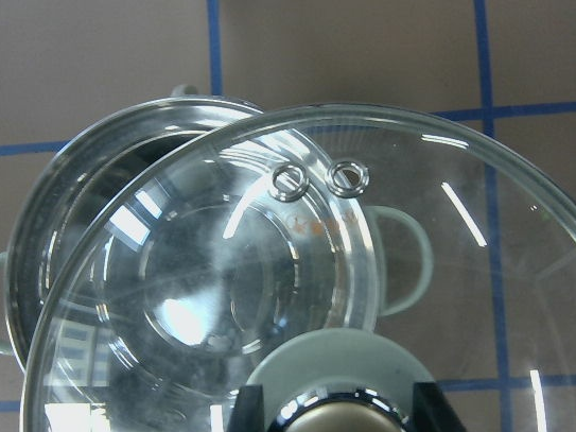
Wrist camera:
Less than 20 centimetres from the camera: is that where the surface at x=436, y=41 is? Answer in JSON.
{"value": false}

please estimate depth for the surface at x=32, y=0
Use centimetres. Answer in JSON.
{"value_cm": 47.3}

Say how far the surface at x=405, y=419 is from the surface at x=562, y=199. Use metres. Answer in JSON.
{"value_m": 0.129}

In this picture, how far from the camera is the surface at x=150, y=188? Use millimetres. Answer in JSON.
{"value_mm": 230}

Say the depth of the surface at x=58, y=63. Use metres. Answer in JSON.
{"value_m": 0.467}

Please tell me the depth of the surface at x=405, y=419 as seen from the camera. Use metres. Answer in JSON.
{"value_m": 0.139}

